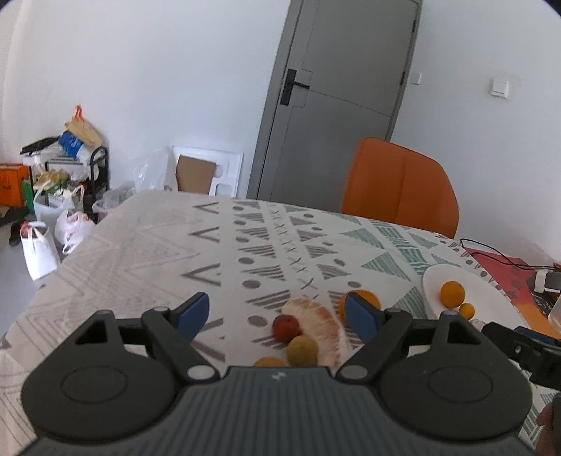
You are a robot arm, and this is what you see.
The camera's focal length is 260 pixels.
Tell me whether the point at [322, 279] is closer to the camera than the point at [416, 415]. No
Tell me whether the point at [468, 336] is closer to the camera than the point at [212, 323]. Yes
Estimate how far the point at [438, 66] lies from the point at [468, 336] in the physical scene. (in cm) From the point at [468, 336] to the point at [438, 66] it is 168.8 centimeters.
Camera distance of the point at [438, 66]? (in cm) The depth at the point at [438, 66] is 108.1 centimeters.
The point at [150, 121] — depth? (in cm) Judging by eye, the point at [150, 121] is 137.8 centimeters from the camera.
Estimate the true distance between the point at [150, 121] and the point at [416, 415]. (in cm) A straight line from the point at [150, 121] to the point at [416, 415] would be 173.7 centimeters long.
